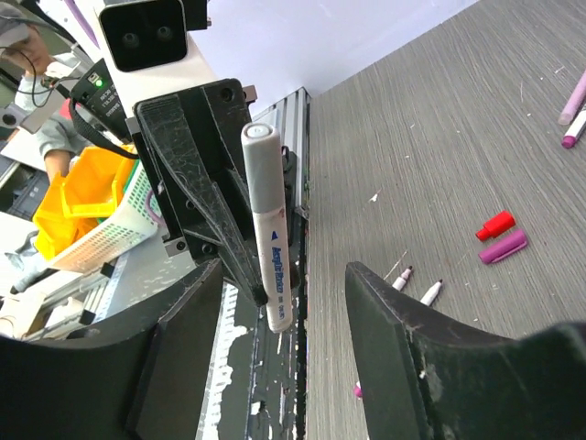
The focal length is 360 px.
[request] Give me the side offset to the small red pen cap at (504,220), measured from the fingertips. In cm, please.
[reply] 20 centimetres to the right
[request] Moving forward 31 centimetres along where it's aimed, does the hand stay short of the small red pen cap at (504,220)? Return a boolean.
[reply] False
[request] By how much, and which way, is the purple cap at (514,242) off to the side of the gripper? In cm, please.
[reply] 20 centimetres to the right
